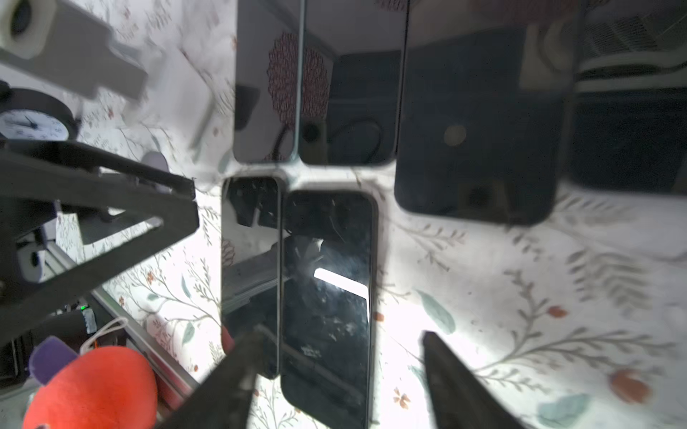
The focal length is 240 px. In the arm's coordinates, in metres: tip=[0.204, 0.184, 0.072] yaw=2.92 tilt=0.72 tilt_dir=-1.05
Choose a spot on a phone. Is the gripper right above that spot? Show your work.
Phone: pixel (330, 219)
Spot straight below the gripper: (389, 299)
Gap right in the picture: about -0.036 m
Gap up in the picture: about 0.046 m
Picture right, in the arm's axes = (cos(yaw), sin(yaw)) = (cos(2.92), sin(2.92)) = (-0.976, 0.220)
Picture up, in the arm's axes = (-sin(yaw), cos(yaw)) = (-0.220, -0.976)
Move = gap right * picture right + gap up * picture up = -0.036 * (-0.976, 0.220) + 0.046 * (-0.220, -0.976) = (0.025, -0.053) m
Target = tip + move = (0.204, 0.184) + (0.025, -0.053) = (0.229, 0.131) m
Length of the move = sqrt(0.025^2 + (-0.053)^2) = 0.059 m
Lined up (within 0.02 m)? 0.059 >= 0.02, so no
